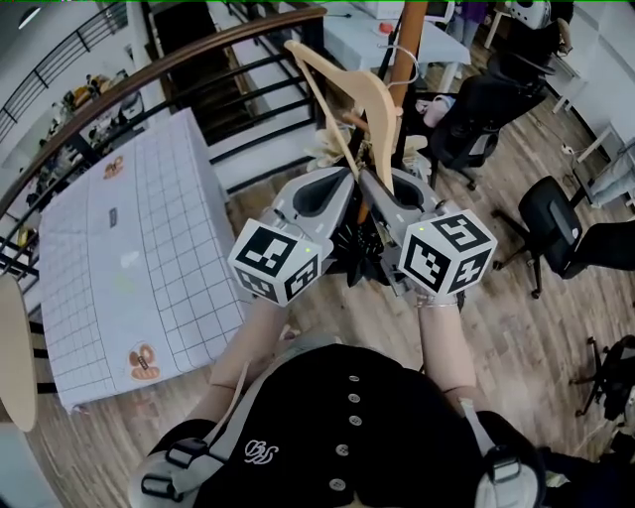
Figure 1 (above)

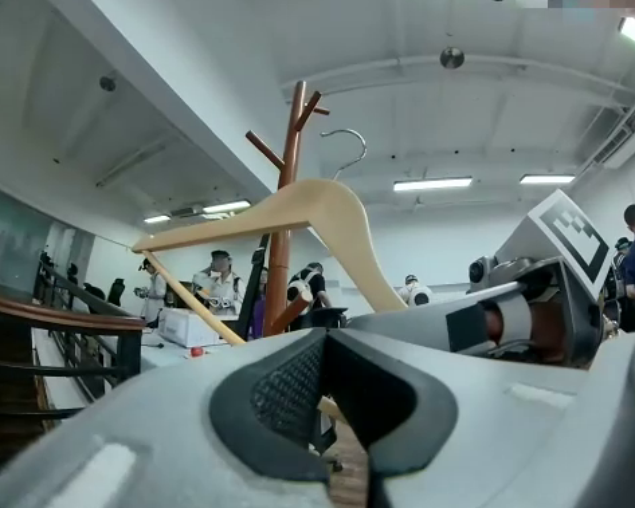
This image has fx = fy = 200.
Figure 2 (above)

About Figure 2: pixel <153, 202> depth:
458 cm
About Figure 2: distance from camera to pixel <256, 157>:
158 cm
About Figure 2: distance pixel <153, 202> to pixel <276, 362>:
650 cm
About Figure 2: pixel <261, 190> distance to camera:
179 cm
